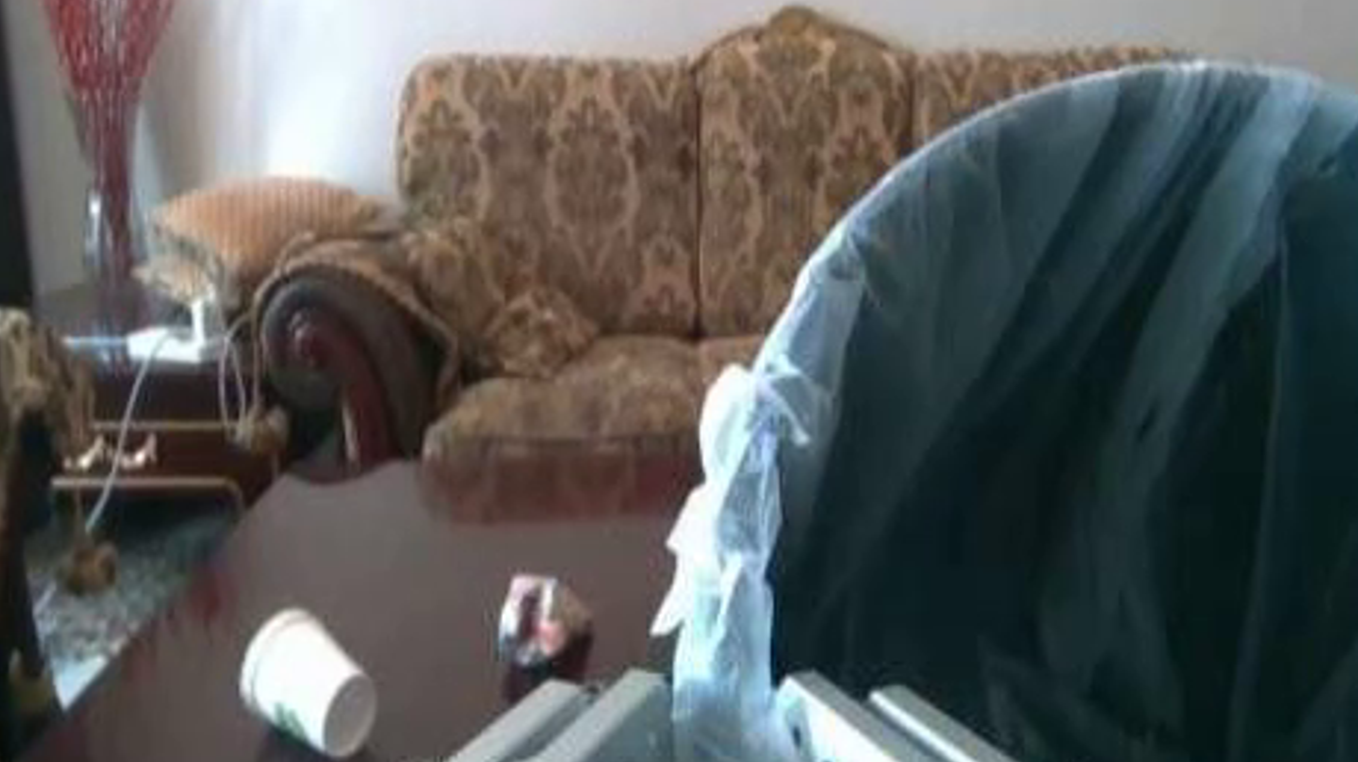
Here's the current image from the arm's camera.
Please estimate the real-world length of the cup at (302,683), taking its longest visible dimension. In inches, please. 4.6 inches
